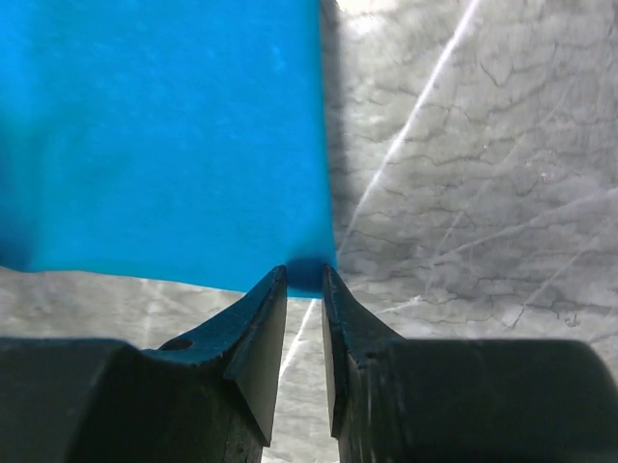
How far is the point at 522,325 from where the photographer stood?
15.1 centimetres

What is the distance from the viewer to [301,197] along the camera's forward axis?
0.150m

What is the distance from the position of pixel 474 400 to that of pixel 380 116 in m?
0.116

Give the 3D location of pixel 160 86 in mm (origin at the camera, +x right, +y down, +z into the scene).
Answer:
(-62, -57, 150)

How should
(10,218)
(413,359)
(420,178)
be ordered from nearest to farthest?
(413,359) → (420,178) → (10,218)

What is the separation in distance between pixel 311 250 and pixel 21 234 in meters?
0.179

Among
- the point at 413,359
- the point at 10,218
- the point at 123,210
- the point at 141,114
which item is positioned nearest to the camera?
the point at 413,359

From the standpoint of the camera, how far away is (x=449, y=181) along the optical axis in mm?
136

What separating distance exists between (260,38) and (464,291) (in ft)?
0.403

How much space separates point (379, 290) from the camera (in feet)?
0.538

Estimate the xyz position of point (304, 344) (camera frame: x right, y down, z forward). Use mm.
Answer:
(-6, 58, 191)

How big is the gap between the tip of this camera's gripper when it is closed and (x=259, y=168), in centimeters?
4.6

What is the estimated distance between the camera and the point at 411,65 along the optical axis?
0.123 m

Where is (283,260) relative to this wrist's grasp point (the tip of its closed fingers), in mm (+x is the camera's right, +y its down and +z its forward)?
(-9, -5, 15)

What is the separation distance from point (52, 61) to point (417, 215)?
0.550 ft

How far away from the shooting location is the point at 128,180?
17.6cm

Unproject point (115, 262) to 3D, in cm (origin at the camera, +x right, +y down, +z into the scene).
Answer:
(-11.0, 1.8, 20.6)

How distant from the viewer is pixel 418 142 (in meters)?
0.133

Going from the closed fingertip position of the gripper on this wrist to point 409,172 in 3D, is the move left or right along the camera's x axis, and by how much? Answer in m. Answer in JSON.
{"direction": "right", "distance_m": 0.039}

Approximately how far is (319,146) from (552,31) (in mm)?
79

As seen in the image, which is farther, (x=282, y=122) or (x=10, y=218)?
(x=10, y=218)

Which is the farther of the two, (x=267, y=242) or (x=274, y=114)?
(x=267, y=242)

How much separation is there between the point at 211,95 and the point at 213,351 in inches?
4.21

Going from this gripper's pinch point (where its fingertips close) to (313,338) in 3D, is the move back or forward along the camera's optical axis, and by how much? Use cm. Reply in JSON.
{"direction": "forward", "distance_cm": 3.8}

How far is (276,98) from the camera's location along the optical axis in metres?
0.137

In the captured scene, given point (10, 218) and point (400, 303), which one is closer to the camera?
point (400, 303)

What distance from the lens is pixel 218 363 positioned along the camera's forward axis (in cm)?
6.3
